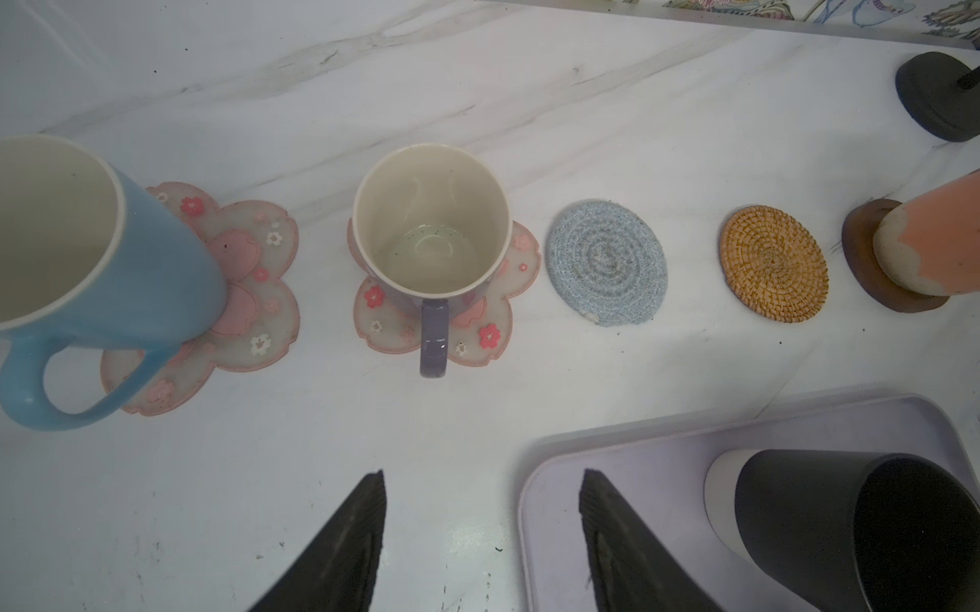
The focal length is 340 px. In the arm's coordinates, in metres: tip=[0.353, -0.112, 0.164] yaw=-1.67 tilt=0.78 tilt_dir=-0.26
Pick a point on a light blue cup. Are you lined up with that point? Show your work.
Light blue cup: at (110, 277)
Where the gripper would land if lowered straight down: (451, 444)
Error right in the picture: about -0.151 m
Error up in the picture: about 0.070 m
Picture right, in the arm's axes = (cos(yaw), sin(yaw)) = (cos(-1.67), sin(-1.67)) = (-0.099, -0.995)
Picture up, in the arm's axes = (-sin(yaw), cos(yaw)) = (0.995, -0.099)
Move = error right * picture right + error up * picture up = -0.151 * (-0.099, -0.995) + 0.070 * (0.995, -0.099) = (0.085, 0.143) m
New position = tip + move = (0.353, -0.112) + (0.085, 0.143) = (0.438, 0.031) m
Length of the move = sqrt(0.085^2 + 0.143^2) = 0.166 m
Lined up (within 0.02 m)? 0.166 >= 0.02, so no
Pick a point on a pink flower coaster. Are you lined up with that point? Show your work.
Pink flower coaster: at (249, 232)
Where the gripper would land if lowered straight down: (451, 444)
Error right in the picture: about -0.155 m
Error up in the picture: about 0.140 m
Picture right, in the arm's axes = (cos(yaw), sin(yaw)) = (cos(-1.67), sin(-1.67)) = (-0.099, -0.995)
Picture up, in the arm's axes = (-sin(yaw), cos(yaw)) = (0.995, -0.099)
Move = error right * picture right + error up * picture up = -0.155 * (-0.099, -0.995) + 0.140 * (0.995, -0.099) = (0.155, 0.140) m
New position = tip + move = (0.353, -0.112) + (0.155, 0.140) = (0.508, 0.028) m
Length of the move = sqrt(0.155^2 + 0.140^2) = 0.209 m
Lined up (within 0.02 m)? 0.209 >= 0.02, so no
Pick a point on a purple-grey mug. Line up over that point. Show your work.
Purple-grey mug: at (434, 226)
Where the gripper would land if lowered straight down: (451, 444)
Error right in the picture: about -0.018 m
Error up in the picture: about 0.151 m
Picture right, in the arm's axes = (cos(yaw), sin(yaw)) = (cos(-1.67), sin(-1.67)) = (-0.099, -0.995)
Picture up, in the arm's axes = (-sin(yaw), cos(yaw)) = (0.995, -0.099)
Move = error right * picture right + error up * picture up = -0.018 * (-0.099, -0.995) + 0.151 * (0.995, -0.099) = (0.152, 0.003) m
New position = tip + move = (0.353, -0.112) + (0.152, 0.003) = (0.505, -0.109) m
Length of the move = sqrt(0.152^2 + 0.003^2) = 0.152 m
Lined up to begin with (within 0.02 m)? 0.152 >= 0.02, so no
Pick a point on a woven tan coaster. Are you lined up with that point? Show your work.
Woven tan coaster: at (774, 264)
Where the gripper would land if lowered straight down: (451, 444)
Error right in the picture: about 0.293 m
Error up in the picture: about 0.141 m
Picture right, in the arm's axes = (cos(yaw), sin(yaw)) = (cos(-1.67), sin(-1.67)) = (-0.099, -0.995)
Picture up, in the arm's axes = (-sin(yaw), cos(yaw)) = (0.995, -0.099)
Move = error right * picture right + error up * picture up = 0.293 * (-0.099, -0.995) + 0.141 * (0.995, -0.099) = (0.111, -0.305) m
New position = tip + move = (0.353, -0.112) + (0.111, -0.305) = (0.464, -0.417) m
Length of the move = sqrt(0.111^2 + (-0.305)^2) = 0.325 m
Lined up (within 0.02 m)? 0.325 >= 0.02, so no
